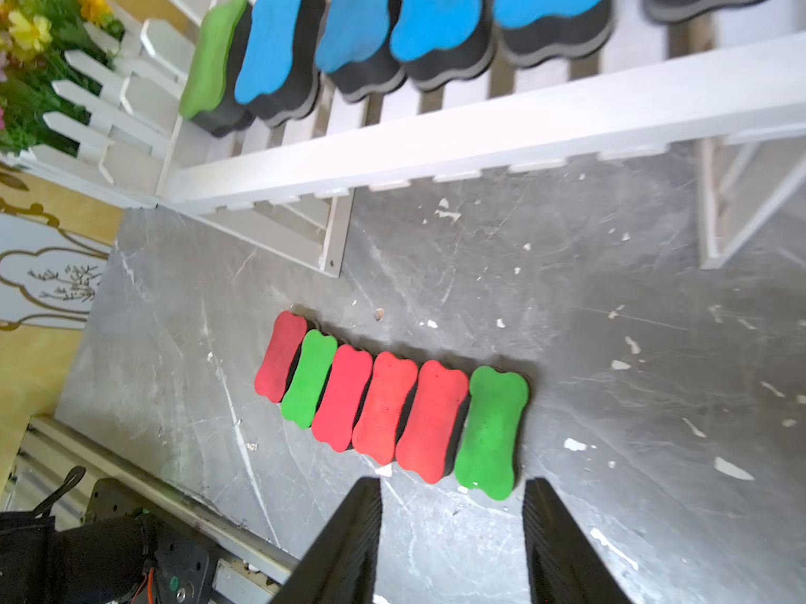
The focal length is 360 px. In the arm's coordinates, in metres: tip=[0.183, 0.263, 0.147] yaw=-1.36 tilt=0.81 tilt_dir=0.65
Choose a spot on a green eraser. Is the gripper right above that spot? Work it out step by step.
Green eraser: pixel (491, 429)
Where the gripper would land: (542, 436)
Error right in the picture ~ -0.028 m
Error up in the picture ~ 0.005 m
Picture right, in the arm's axes = (cos(yaw), sin(yaw)) = (cos(-1.36), sin(-1.36)) = (0.209, -0.978)
Picture up, in the arm's axes = (-sin(yaw), cos(yaw)) = (0.978, 0.209)
Move = error right * picture right + error up * picture up = -0.028 * (0.209, -0.978) + 0.005 * (0.978, 0.209) = (-0.001, 0.028) m
Goal = tip + move = (0.183, 0.263) + (-0.001, 0.028) = (0.182, 0.291) m
Distance to move = sqrt((-0.001)**2 + 0.028**2) = 0.028 m
Lined up (within 0.02 m)? 0.028 >= 0.02, so no
